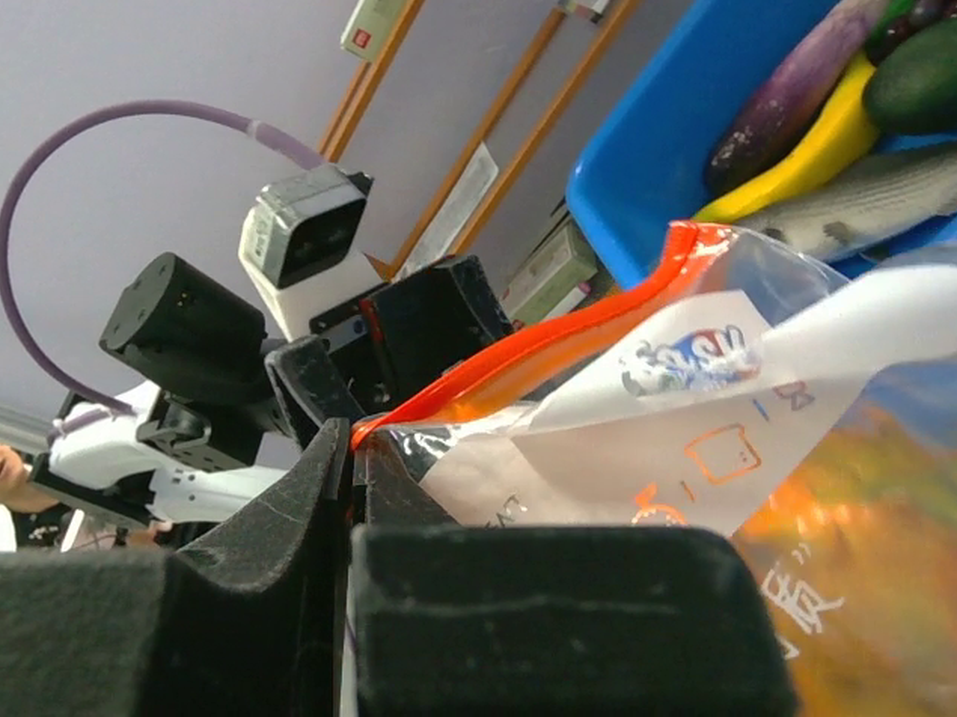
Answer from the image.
Can you tell how far the purple eggplant is from the camera?
approximately 446 millimetres
How far in the gripper's pointing direction does the avocado at pixel (936, 91) lie beyond the fingertips?
approximately 257 millimetres
For alignment with the avocado at pixel (936, 91), is a rightward move of the end effector required?
yep
Check: the purple eggplant lies to the left of the end effector?
nope
